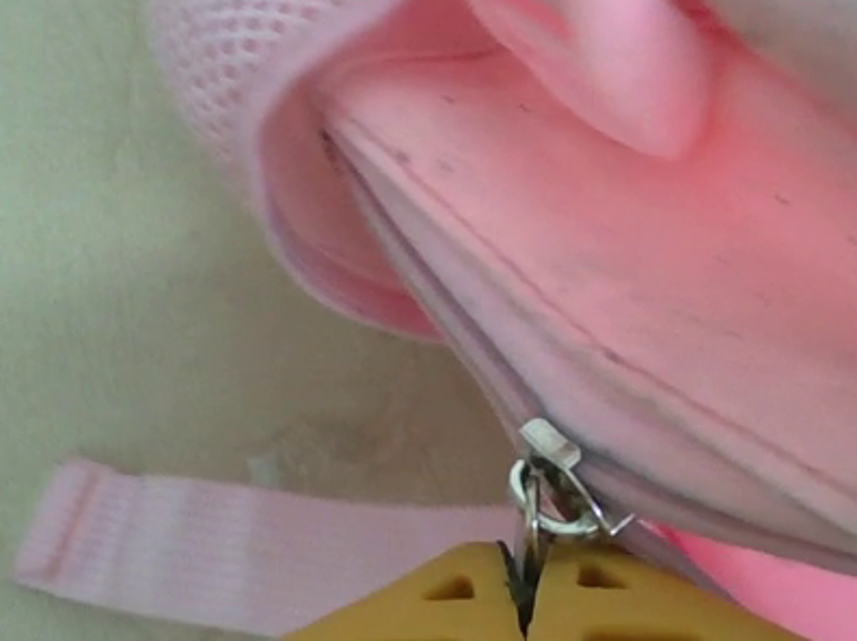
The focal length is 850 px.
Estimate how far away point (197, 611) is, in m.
0.18
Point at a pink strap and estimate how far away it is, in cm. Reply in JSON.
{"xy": [232, 557], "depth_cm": 18.2}
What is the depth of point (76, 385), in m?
0.19
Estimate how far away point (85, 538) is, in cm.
17.7
